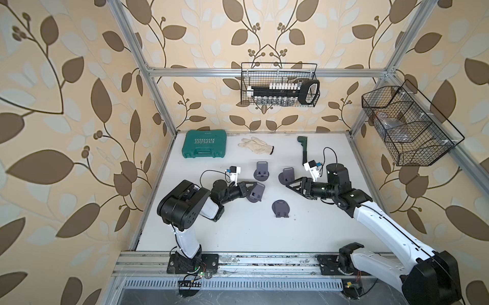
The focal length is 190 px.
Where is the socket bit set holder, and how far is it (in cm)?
(303, 92), 84.5 cm
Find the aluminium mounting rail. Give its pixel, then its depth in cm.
(139, 264), 76.9 cm
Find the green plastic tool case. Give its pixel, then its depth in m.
(197, 143), 1.113 m
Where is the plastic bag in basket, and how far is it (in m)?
(396, 129), 0.710 m
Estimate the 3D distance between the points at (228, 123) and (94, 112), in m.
0.685
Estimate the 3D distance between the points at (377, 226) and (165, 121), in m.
1.165
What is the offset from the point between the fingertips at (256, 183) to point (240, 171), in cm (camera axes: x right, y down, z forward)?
-7.1, -6.1, -3.7
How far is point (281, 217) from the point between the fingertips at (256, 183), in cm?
19.5
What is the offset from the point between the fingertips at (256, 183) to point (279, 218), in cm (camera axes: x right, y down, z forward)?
10.9, 16.1, -2.1
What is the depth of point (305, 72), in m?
0.911
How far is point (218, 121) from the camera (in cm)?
119.2
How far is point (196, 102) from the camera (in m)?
1.099
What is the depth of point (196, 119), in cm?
118.0
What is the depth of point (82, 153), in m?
0.604
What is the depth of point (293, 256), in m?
0.788
